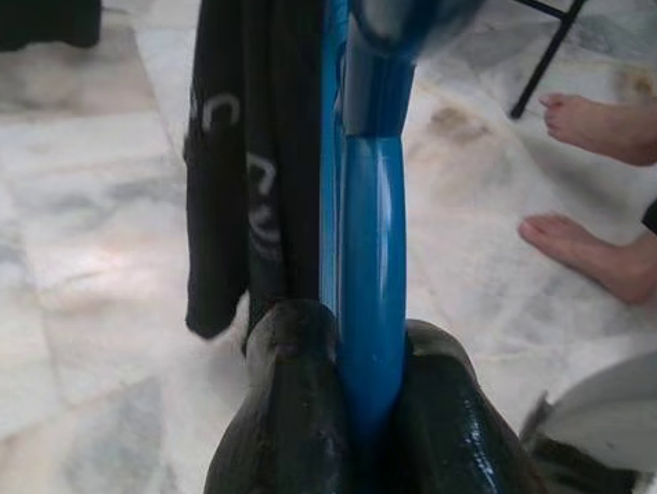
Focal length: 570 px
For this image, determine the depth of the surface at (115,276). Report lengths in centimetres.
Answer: 89.9 cm.
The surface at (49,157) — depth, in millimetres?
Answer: 999 mm.
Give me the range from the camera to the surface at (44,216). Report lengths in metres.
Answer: 0.939 m.
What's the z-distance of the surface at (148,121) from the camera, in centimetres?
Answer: 105.9 cm.
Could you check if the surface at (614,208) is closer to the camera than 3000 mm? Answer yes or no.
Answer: Yes.
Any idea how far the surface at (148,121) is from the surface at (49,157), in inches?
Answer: 7.6 in.
